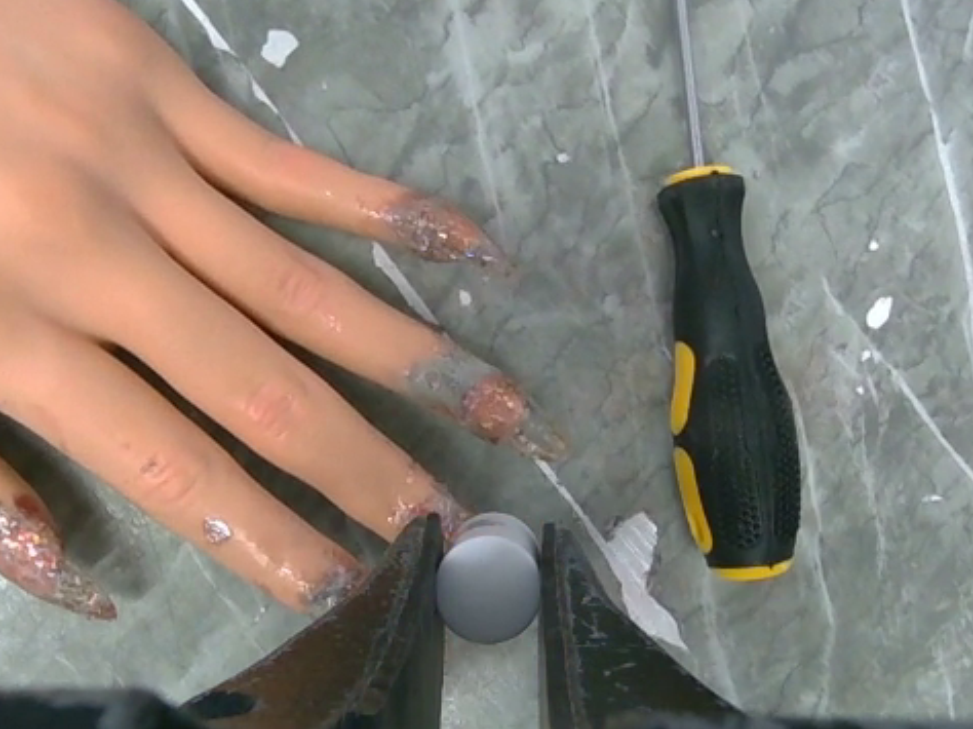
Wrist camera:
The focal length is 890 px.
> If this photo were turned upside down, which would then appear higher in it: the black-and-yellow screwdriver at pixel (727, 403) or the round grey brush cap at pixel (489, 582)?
The round grey brush cap.
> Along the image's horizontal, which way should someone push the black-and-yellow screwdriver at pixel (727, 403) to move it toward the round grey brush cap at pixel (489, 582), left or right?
Left.
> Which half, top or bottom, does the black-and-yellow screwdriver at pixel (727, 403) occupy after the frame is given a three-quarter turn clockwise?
Top.
